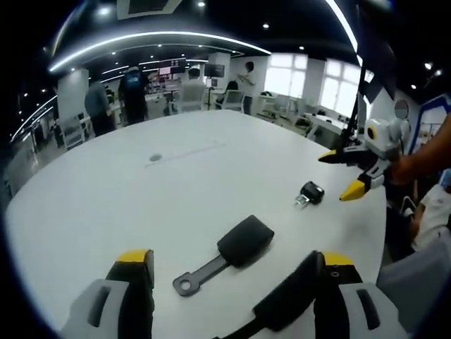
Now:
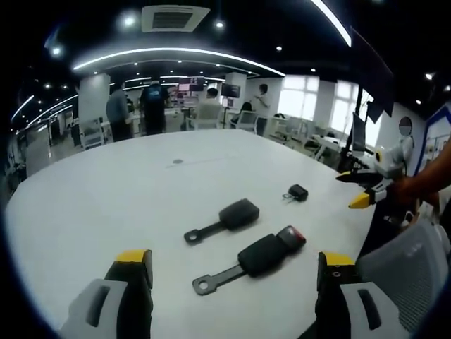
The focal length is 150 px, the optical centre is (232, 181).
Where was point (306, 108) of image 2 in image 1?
[294, 86]
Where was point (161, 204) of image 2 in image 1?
[136, 230]
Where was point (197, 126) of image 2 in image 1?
[181, 109]
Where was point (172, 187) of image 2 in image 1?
[149, 199]
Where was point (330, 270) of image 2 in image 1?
on the gripper
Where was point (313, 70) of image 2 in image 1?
[301, 48]
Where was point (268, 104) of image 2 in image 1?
[254, 82]
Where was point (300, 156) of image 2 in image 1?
[299, 139]
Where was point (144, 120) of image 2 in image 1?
[125, 109]
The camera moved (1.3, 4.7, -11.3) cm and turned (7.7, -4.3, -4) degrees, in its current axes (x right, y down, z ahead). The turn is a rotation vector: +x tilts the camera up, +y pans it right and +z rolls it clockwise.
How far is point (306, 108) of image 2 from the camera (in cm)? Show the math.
In image 1: (294, 86)
Lens distortion: too large to triangulate
Estimated depth ≈ 377.6 cm
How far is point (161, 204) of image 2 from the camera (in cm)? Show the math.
In image 1: (136, 230)
Lens distortion: too large to triangulate
Estimated depth ≈ 32.5 cm
